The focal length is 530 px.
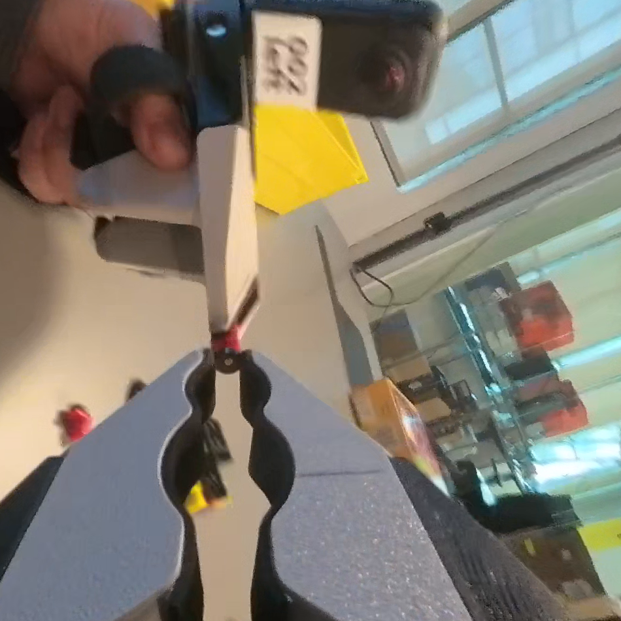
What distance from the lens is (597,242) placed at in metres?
4.569

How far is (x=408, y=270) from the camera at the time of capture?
385.0cm

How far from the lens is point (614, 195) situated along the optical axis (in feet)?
12.141

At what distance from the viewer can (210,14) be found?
189 mm

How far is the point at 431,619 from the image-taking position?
65 mm

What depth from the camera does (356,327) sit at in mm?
809

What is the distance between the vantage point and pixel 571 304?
508.6 centimetres

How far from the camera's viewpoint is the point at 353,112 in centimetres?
27.2

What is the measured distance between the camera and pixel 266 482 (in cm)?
10.2

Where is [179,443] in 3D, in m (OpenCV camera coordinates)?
(-0.025, 0.026, 0.096)
